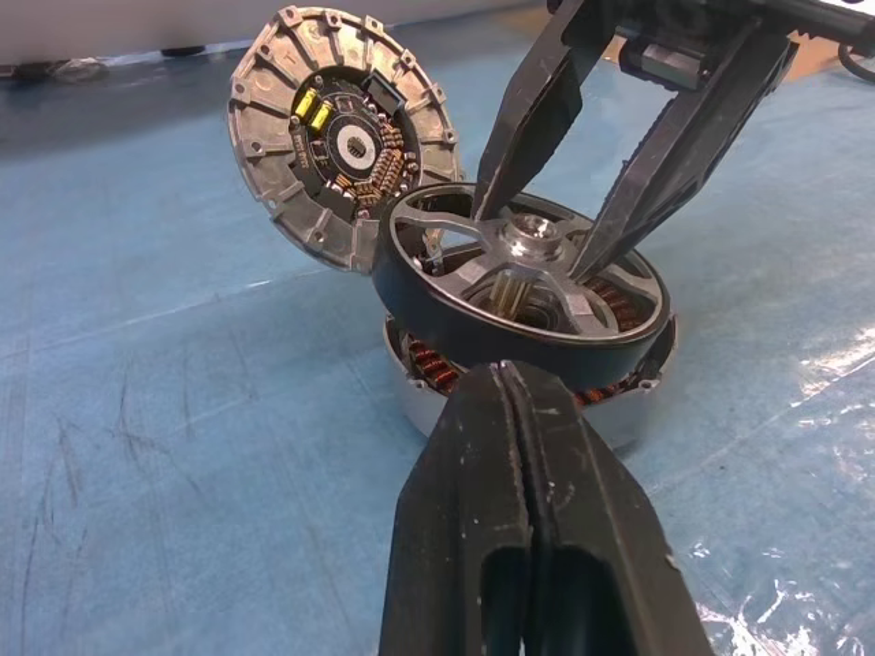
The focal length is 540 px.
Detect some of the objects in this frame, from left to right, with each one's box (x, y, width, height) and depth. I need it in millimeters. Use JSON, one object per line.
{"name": "round metal motor cover", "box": [228, 7, 234, 266], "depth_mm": 190}
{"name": "round metal motor cover", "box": [372, 194, 298, 196], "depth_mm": 125}

